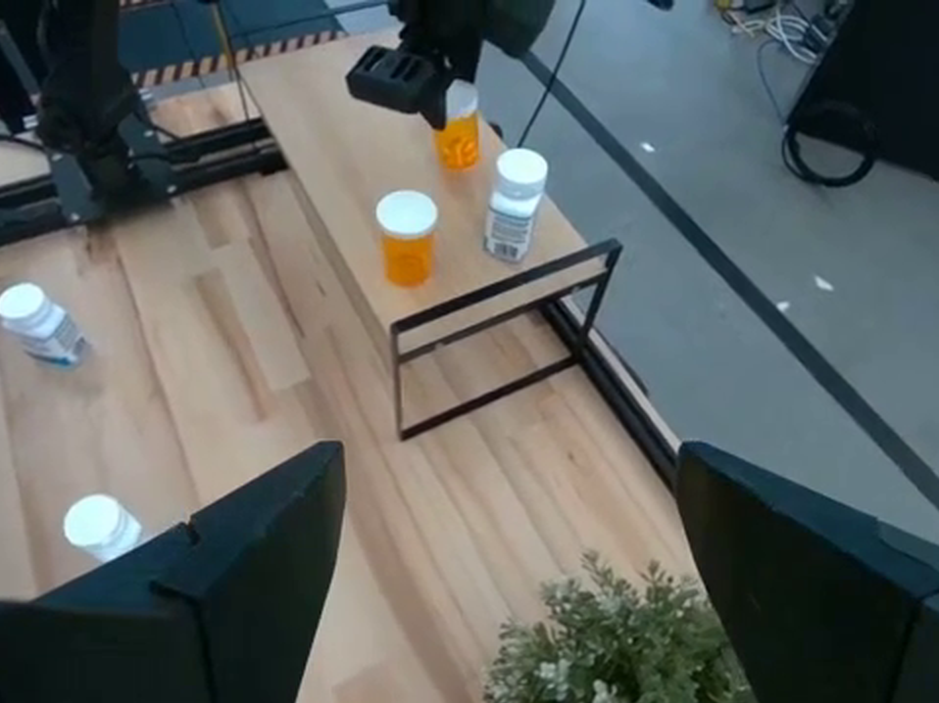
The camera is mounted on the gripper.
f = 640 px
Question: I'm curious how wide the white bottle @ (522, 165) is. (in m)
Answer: 0.036 metres

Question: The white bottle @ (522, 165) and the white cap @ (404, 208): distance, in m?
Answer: 0.095 metres

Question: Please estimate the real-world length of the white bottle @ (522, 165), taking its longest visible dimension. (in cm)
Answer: 9.1 centimetres

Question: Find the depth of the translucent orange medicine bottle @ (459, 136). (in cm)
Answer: 54.1 centimetres

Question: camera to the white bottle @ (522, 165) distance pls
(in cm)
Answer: 48.2 centimetres

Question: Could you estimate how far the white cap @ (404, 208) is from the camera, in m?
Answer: 0.477 metres

